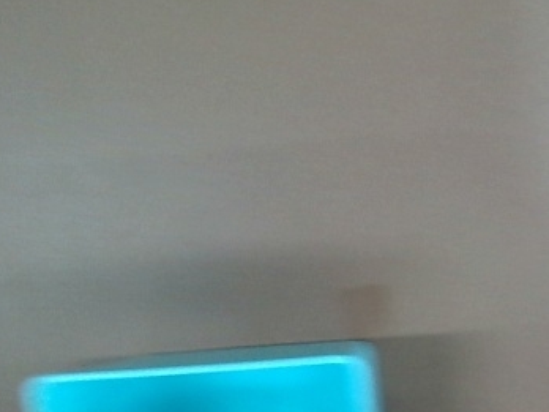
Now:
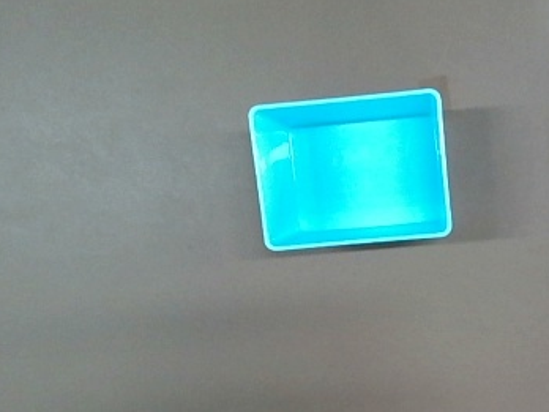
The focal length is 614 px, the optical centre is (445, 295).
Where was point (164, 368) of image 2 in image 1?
out of view
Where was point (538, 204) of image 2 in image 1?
out of view
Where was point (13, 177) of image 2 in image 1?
out of view
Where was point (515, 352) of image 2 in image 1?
out of view
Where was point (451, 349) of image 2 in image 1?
out of view
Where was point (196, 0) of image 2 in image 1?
out of view
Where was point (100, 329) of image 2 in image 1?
out of view
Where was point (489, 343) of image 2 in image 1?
out of view
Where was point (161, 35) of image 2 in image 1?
out of view
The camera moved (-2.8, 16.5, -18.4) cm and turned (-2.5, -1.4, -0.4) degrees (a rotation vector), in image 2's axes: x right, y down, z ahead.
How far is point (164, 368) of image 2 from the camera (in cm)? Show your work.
In image 1: out of view, so can't triangulate
Depth ≈ 56.2 cm
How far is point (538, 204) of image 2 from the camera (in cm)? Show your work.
In image 1: out of view, so can't triangulate
Depth ≈ 52.6 cm
